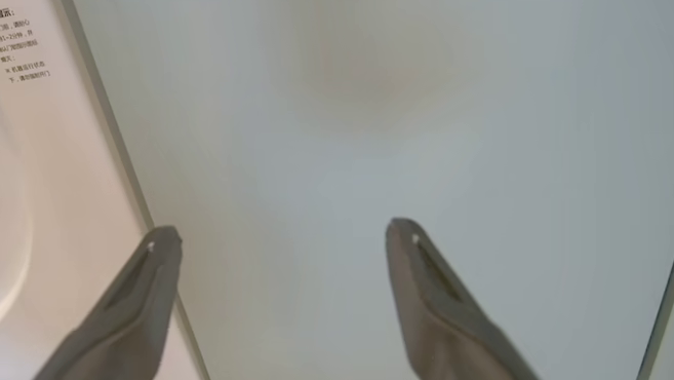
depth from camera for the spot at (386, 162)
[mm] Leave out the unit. 354
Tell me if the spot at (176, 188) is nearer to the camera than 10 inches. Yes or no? no
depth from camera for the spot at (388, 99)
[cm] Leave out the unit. 32.8
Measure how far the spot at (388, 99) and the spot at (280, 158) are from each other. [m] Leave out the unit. 0.083
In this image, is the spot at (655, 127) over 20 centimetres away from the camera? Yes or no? yes
